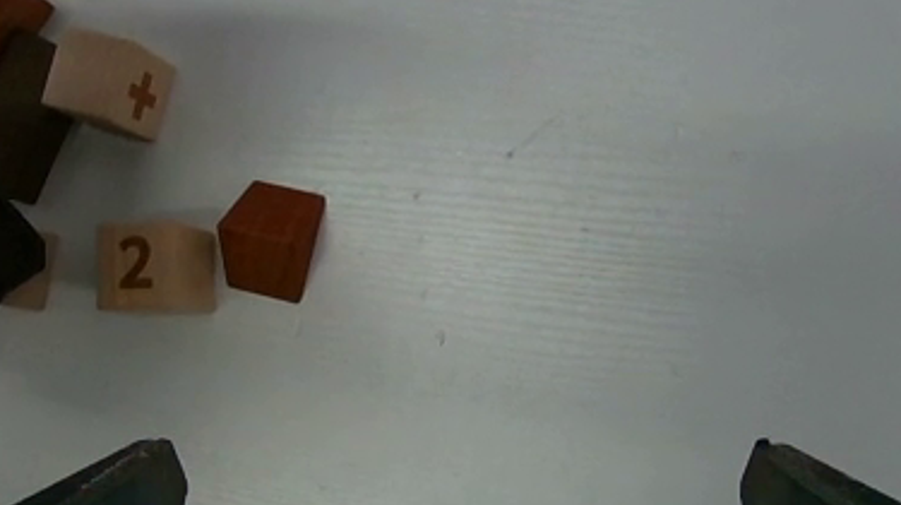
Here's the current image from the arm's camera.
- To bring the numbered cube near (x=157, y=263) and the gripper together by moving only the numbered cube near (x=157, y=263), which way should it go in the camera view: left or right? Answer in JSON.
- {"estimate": "right"}
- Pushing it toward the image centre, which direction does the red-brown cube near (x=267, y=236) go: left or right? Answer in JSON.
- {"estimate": "right"}
